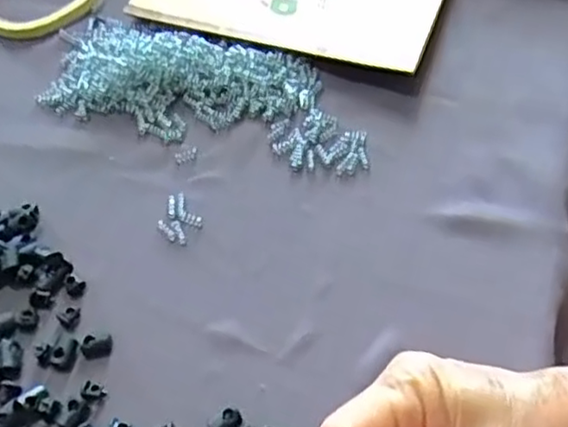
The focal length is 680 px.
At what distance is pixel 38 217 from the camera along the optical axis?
1.263 feet

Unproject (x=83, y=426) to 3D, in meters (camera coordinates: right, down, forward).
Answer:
(-0.092, 0.097, 0.319)

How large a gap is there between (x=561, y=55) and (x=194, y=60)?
247mm

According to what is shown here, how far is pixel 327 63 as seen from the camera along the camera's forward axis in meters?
0.443

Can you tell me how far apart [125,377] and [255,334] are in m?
0.066

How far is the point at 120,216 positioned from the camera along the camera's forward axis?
0.386 meters

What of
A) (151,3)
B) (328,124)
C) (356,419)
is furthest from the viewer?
(151,3)

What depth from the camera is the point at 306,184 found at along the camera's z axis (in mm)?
398

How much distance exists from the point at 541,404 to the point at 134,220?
233 millimetres

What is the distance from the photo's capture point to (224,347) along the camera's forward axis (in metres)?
0.342

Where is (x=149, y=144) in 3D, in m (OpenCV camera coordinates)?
(-0.082, -0.042, 0.418)

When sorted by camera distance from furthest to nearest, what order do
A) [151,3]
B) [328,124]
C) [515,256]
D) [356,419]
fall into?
[151,3] > [328,124] > [515,256] > [356,419]

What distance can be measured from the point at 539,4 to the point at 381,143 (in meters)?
0.188

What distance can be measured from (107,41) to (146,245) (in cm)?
16.4

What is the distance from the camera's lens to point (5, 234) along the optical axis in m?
0.375

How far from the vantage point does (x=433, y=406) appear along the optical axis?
0.254m

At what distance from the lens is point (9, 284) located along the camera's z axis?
1.205 ft

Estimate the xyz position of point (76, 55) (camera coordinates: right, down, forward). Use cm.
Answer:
(-14.0, -10.7, 46.1)

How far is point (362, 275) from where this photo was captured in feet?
1.171

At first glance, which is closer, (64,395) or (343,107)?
(64,395)

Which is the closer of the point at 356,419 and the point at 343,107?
the point at 356,419

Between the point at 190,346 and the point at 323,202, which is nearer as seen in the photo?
the point at 190,346

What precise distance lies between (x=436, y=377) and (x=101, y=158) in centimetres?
24.6
